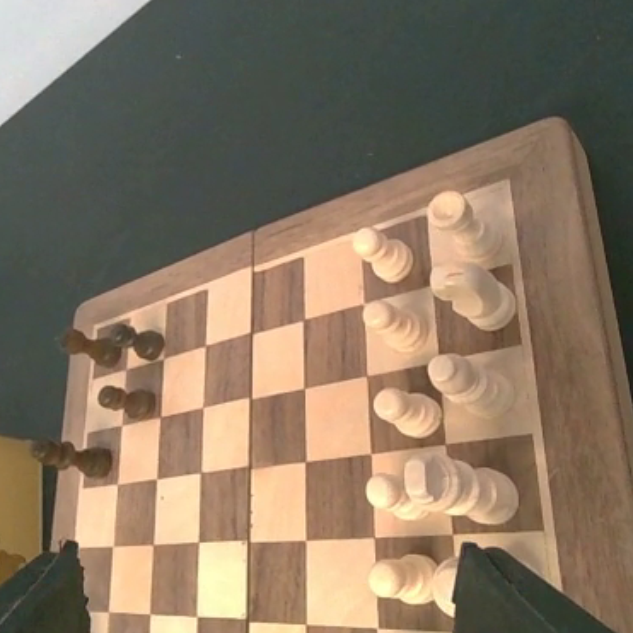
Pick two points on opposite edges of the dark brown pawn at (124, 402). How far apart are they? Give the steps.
Actual span: about 2.7 cm
Opposite edges: (100, 400), (154, 406)
Span in pixels = sqrt((154 - 100)^2 + (406 - 400)^2) = 54 px
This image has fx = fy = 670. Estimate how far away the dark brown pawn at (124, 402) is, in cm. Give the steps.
Depth = focal length * actual span / span in pixels = 670 * 2.7 / 54 = 33.5 cm
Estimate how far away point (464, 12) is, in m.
0.308
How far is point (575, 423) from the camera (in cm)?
20.7
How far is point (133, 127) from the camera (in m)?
0.469
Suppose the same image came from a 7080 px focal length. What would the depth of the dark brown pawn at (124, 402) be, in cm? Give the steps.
Depth = focal length * actual span / span in pixels = 7080 * 2.7 / 54 = 354.0 cm
